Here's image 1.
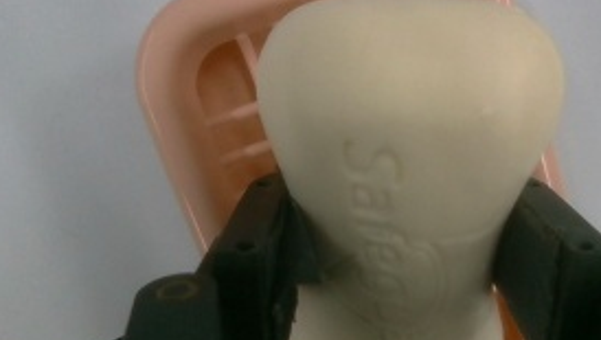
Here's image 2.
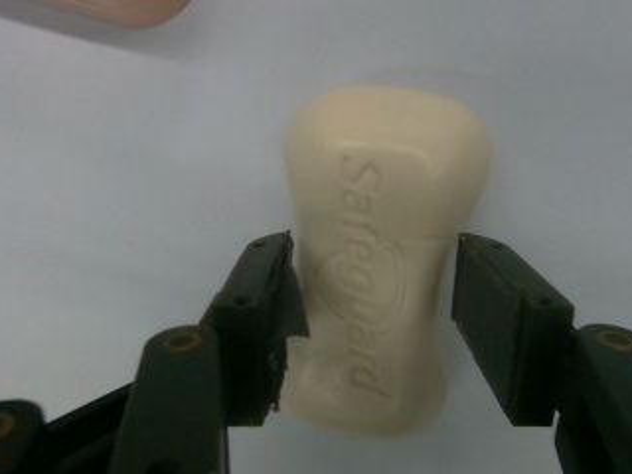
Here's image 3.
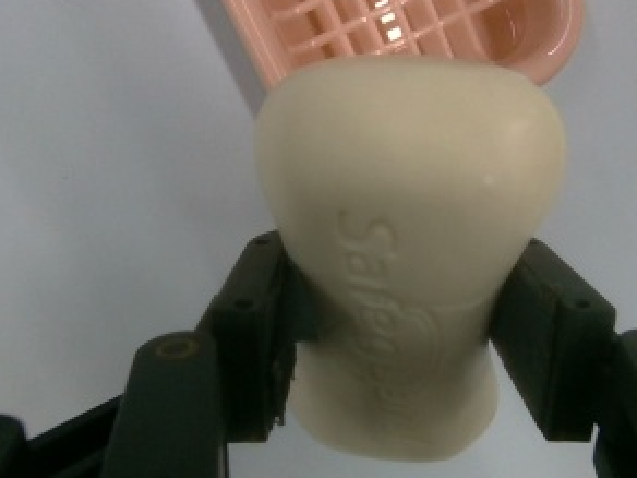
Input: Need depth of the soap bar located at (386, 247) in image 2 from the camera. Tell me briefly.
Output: Approximately 3.7 inches.
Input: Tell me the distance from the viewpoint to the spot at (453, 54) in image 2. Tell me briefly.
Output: The camera is 4.9 inches from the spot at (453, 54) in image 2.
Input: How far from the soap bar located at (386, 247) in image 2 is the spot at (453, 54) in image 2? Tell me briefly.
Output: roughly 2.6 inches
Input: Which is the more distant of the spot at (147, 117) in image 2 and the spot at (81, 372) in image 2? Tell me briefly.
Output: The spot at (81, 372) in image 2 lies farther out.
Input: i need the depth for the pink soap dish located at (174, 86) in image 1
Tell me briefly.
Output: Around 4.5 inches.
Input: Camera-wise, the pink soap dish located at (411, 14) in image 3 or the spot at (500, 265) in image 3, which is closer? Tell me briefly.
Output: I'd say the spot at (500, 265) in image 3.
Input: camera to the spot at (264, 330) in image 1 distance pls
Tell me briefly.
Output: 2.9 inches or so.
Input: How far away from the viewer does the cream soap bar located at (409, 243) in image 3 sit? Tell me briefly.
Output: 3.0 inches.
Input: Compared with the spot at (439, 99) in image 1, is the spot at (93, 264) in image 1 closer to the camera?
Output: No.
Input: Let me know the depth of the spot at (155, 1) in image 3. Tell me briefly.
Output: It's about 5.6 inches away.
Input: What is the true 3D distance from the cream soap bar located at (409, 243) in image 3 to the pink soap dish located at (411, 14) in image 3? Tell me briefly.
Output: Roughly 3.9 inches.
